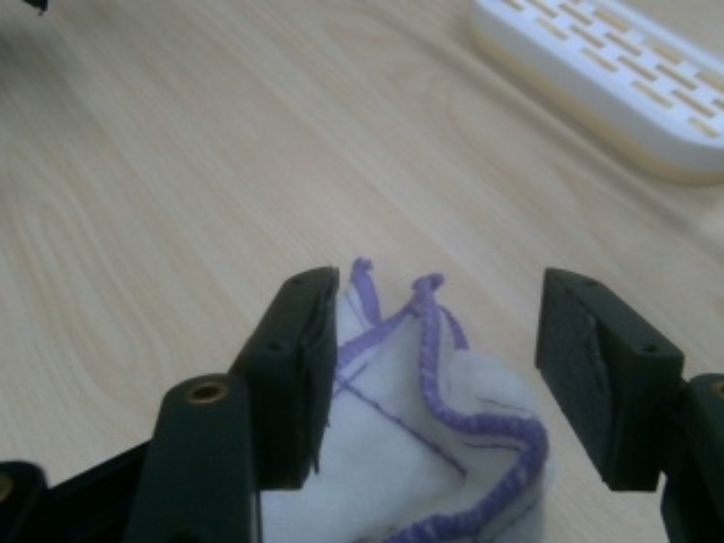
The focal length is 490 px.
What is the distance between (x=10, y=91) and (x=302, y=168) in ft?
0.594

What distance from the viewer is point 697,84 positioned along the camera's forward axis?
22.1 cm

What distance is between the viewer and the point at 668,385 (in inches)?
2.58

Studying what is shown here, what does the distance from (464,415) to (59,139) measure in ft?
0.807

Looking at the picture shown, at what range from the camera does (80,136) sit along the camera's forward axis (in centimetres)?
26.3

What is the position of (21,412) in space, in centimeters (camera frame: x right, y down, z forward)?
(-13.1, 5.5, 19.7)

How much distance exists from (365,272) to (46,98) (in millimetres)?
212

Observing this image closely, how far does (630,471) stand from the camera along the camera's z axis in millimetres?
69

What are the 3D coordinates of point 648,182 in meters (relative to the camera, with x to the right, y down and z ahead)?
(0.130, -0.040, 0.214)

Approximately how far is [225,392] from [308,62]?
0.243 m

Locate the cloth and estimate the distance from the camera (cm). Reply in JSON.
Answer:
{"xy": [412, 374], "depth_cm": 17.7}

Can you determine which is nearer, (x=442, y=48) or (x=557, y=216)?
(x=557, y=216)

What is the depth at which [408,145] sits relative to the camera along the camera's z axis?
23.7 centimetres

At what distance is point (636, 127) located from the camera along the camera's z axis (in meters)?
0.206

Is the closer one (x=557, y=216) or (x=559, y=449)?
(x=559, y=449)

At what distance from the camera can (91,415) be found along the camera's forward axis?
19.4 cm

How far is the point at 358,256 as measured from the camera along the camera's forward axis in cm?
21.2
